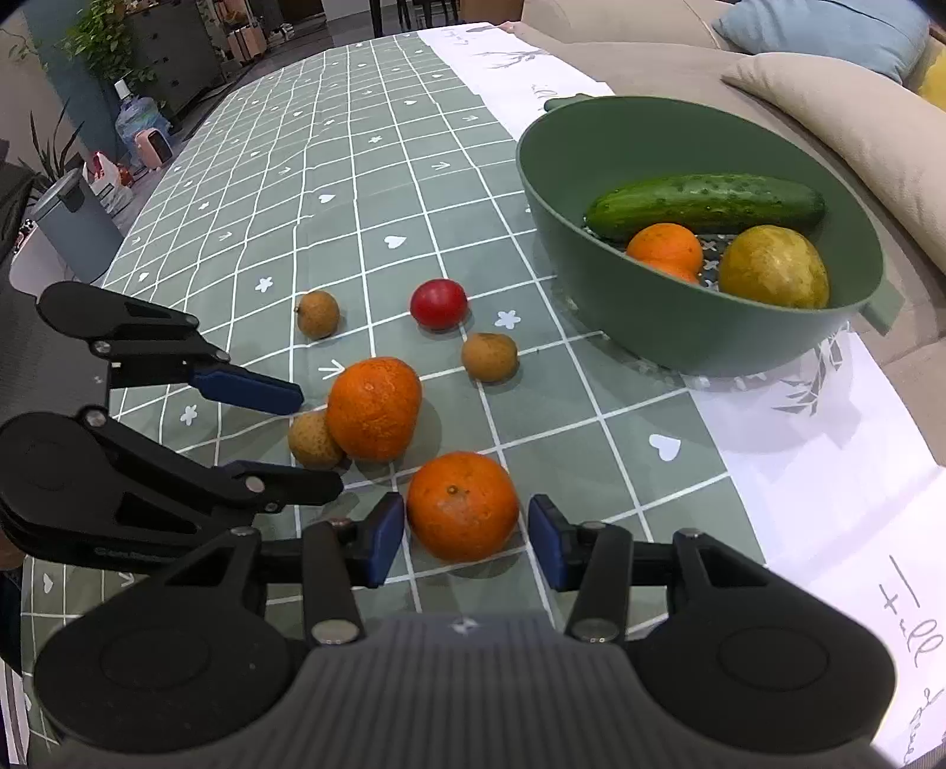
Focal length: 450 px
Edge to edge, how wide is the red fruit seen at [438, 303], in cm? It measures about 3.0 centimeters.
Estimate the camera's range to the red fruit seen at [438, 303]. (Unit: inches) Its depth is about 8.8 inches.
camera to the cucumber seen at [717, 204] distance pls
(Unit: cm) 20.2 centimeters, roughly.
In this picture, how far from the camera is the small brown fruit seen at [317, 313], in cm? 23.3 centimeters or so.
